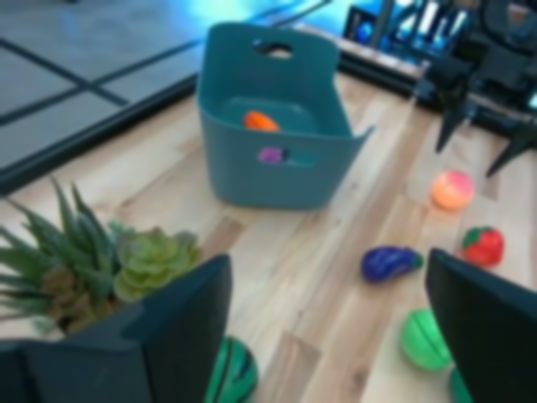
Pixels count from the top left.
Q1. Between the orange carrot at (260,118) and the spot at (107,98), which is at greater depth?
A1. spot at (107,98)

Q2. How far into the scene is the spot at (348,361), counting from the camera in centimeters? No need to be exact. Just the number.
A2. 31

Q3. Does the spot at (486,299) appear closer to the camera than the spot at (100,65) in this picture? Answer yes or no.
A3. Yes

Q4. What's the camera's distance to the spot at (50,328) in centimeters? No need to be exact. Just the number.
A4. 30

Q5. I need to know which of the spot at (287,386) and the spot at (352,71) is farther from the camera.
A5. spot at (352,71)

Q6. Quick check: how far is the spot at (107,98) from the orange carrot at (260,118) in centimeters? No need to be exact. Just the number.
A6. 189

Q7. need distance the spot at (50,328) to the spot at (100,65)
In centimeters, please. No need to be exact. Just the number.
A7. 245

